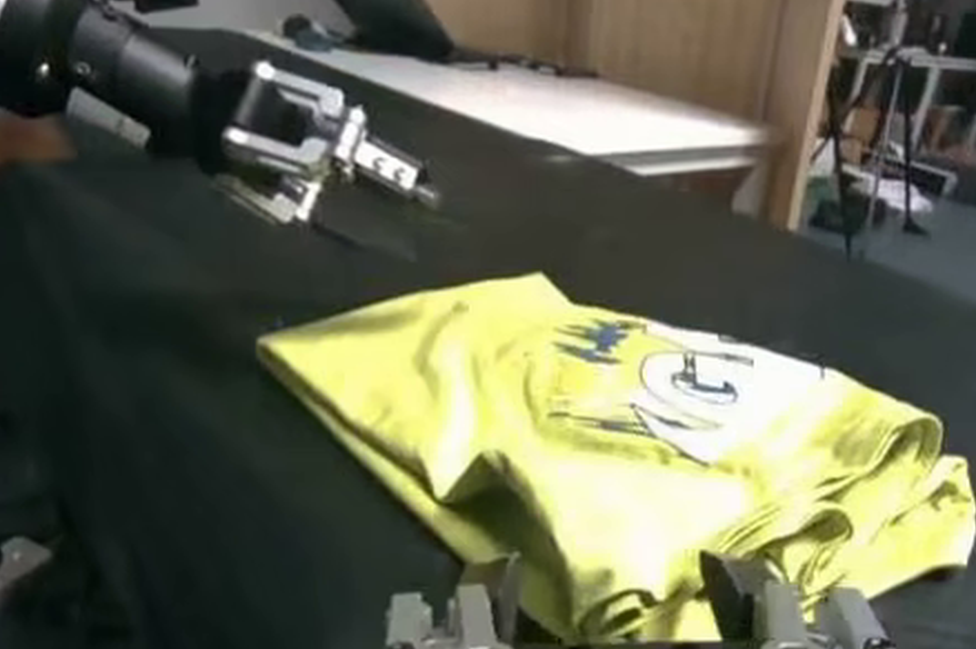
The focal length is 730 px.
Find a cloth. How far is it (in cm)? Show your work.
Pixel: (603, 441)
Endpoints: (271, 366), (919, 575)
Apparent span = √((919 − 271)² + (575 − 366)²) = 681 px
Real span ≈ 30.1 cm
Distance from the camera = focal length × real span / apparent span = 730 × 30.1 / 681 = 32.3 cm
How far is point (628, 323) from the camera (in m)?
0.37
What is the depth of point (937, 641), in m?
0.27
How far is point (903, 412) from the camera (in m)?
0.30
